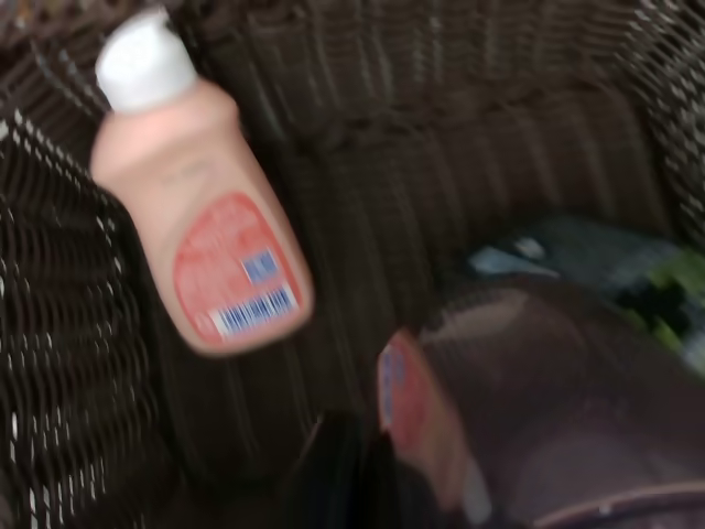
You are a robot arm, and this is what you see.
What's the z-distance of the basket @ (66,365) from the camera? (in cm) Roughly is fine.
22
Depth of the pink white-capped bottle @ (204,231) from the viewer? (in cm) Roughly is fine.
22
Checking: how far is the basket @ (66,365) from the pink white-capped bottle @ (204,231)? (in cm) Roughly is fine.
6
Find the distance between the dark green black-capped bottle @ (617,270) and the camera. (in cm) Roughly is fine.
23
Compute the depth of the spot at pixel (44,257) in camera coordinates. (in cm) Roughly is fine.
23
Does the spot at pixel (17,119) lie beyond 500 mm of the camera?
no
